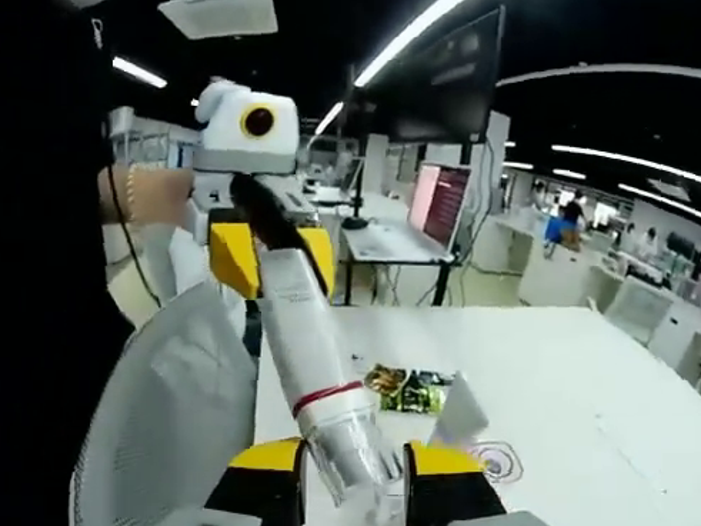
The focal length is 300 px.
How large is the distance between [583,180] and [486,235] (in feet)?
9.19

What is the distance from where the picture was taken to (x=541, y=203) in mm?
4676

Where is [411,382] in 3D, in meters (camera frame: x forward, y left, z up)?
(0.477, -0.105, -0.202)

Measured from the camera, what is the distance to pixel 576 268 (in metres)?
2.11

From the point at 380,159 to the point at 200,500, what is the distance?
17.589 ft

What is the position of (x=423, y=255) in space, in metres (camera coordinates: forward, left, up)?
(0.789, -0.194, 0.023)

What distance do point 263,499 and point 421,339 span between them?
1.980 ft

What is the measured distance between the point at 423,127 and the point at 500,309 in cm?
59.0

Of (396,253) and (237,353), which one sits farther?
(396,253)

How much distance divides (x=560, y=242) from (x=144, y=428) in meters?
3.22

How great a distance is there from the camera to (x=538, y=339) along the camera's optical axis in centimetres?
66.0

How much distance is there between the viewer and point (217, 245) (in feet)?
0.59

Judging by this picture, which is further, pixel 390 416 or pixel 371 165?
pixel 371 165

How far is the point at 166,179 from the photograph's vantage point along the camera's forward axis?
0.811 ft

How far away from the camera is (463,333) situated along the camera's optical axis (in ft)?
2.18

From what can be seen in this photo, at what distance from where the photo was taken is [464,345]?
0.62 m

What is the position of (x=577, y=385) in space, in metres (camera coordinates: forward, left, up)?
(0.475, -0.495, -0.247)

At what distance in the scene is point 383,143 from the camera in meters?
5.10

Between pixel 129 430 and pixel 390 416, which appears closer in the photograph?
pixel 129 430

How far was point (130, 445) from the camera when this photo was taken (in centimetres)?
17.9

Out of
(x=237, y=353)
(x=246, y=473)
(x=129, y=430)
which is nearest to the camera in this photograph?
(x=246, y=473)

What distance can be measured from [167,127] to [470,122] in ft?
18.72

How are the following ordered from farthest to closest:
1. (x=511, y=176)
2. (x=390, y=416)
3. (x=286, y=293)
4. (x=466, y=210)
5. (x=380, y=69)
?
1. (x=511, y=176)
2. (x=380, y=69)
3. (x=466, y=210)
4. (x=390, y=416)
5. (x=286, y=293)
